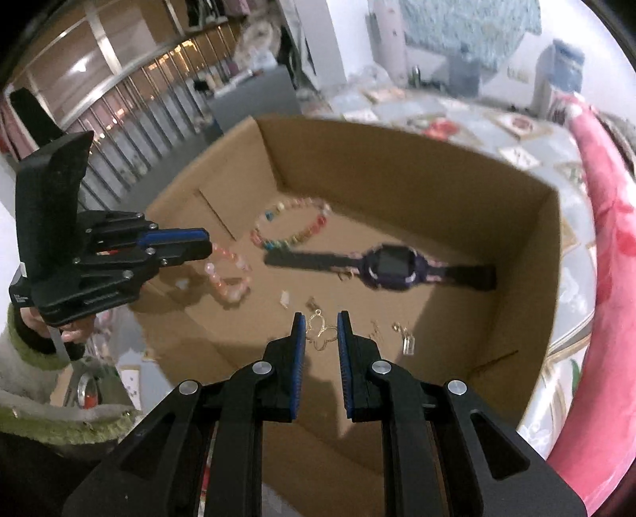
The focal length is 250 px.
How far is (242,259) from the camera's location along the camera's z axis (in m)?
0.255

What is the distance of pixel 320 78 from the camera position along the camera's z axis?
60.67 inches

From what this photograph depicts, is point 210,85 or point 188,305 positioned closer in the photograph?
point 188,305

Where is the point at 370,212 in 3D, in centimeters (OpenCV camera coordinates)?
(4.5, -4.9, 24.0)

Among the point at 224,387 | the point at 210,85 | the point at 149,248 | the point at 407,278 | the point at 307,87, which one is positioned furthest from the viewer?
the point at 307,87

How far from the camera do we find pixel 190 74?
1567 millimetres

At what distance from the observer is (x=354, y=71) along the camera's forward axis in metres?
1.426

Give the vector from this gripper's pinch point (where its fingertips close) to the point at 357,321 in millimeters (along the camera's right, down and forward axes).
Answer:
(25, 13, 64)

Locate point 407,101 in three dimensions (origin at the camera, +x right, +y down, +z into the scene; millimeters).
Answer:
(167, -328, 403)

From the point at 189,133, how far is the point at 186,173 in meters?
2.433

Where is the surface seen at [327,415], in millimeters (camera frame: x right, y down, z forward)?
(2, 117, 158)

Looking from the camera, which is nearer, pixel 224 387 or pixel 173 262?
pixel 224 387

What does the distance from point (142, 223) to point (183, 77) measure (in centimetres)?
251.1

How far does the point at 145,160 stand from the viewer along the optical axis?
5.588 ft

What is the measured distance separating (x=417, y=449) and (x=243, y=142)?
0.283 meters

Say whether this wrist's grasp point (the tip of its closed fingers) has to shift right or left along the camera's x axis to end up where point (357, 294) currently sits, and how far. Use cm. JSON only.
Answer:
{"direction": "right", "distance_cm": 2.6}

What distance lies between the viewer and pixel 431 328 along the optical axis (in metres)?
0.175

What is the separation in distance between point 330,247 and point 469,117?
36.9 cm

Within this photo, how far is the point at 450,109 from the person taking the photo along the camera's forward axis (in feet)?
1.172

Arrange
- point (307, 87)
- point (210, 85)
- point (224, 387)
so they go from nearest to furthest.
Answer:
point (224, 387), point (210, 85), point (307, 87)

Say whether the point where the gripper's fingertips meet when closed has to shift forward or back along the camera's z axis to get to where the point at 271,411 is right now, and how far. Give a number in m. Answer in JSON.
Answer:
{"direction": "back", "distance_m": 0.067}

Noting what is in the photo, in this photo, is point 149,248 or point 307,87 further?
point 307,87

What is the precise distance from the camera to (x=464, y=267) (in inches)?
7.46

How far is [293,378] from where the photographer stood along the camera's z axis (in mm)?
75

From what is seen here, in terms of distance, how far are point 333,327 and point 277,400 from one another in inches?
5.18

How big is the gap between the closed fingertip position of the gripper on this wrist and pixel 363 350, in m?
0.042

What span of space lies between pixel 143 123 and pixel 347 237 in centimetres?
245.9
